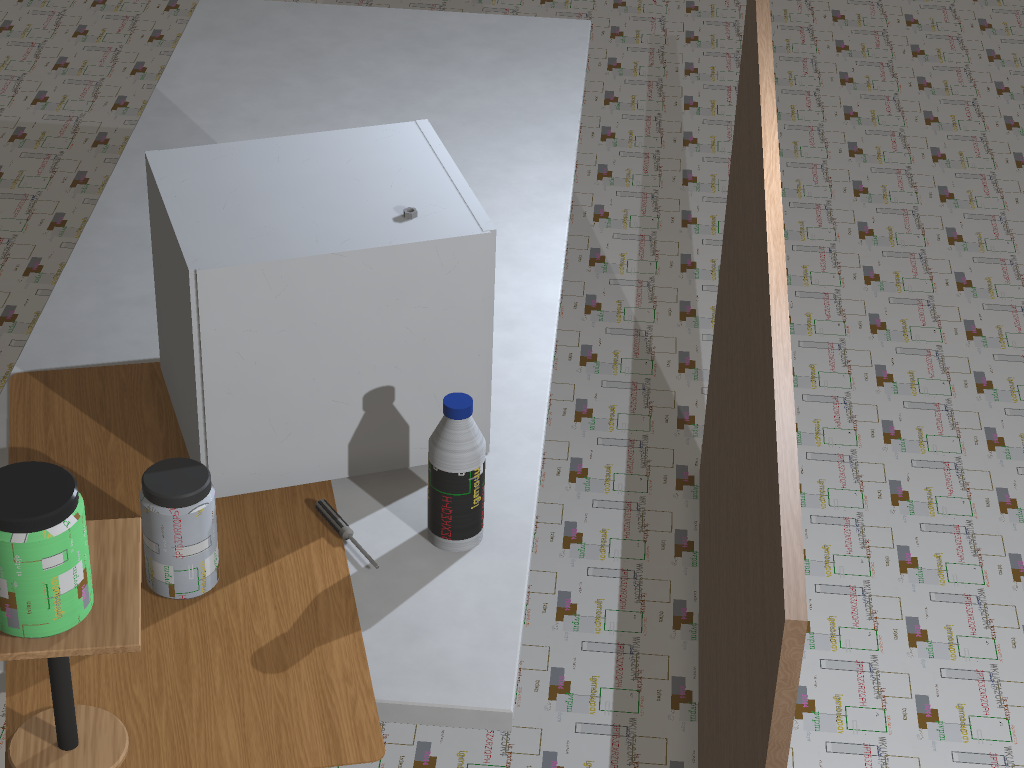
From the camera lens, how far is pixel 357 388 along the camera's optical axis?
218.8 centimetres

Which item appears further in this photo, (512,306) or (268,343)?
(512,306)

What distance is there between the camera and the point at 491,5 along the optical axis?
5426mm

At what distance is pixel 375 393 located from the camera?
2199 mm

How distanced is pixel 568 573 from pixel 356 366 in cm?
138.3

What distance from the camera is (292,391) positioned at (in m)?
2.17

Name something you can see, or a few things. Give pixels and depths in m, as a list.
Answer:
- bottle (456,477): 2.096 m

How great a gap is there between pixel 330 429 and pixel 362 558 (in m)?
0.15

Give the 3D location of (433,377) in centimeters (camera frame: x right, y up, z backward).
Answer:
(-8.3, 0.7, -221.1)

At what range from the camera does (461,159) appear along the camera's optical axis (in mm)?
2868

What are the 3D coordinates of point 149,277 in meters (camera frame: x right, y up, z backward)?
(-0.447, 0.131, -2.582)

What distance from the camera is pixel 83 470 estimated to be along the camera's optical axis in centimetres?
224.2

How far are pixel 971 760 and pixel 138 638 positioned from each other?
177.3 centimetres

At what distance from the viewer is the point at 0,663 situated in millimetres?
1986

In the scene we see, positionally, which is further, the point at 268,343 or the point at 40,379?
the point at 40,379

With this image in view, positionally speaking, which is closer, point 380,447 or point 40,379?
point 380,447

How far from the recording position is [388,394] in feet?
7.23

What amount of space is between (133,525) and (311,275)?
363 mm
